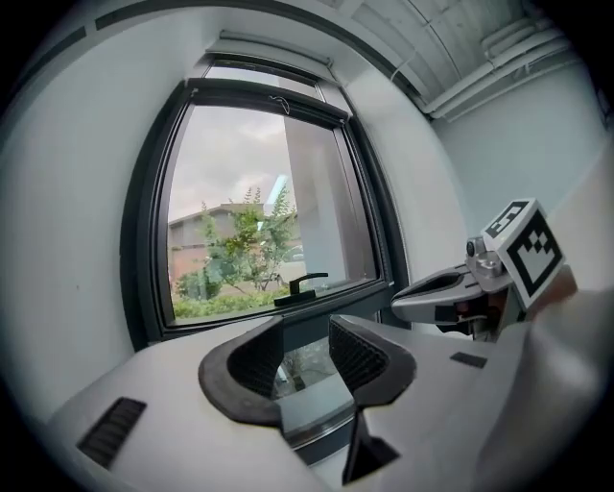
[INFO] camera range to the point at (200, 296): 29 centimeters
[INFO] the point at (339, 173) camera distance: 56 centimeters
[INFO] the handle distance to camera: 38 centimeters
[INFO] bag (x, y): Can't see any bag
